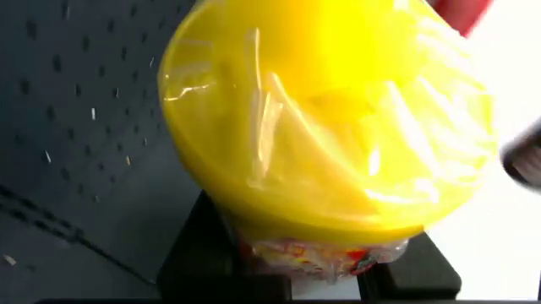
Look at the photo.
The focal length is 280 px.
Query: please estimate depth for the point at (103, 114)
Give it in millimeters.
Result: 252 mm.
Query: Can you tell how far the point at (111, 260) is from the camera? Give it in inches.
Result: 10.0 in.
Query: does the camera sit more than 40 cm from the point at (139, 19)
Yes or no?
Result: No.
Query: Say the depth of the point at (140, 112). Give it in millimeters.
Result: 295 mm.
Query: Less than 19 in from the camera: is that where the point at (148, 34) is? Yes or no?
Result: Yes.
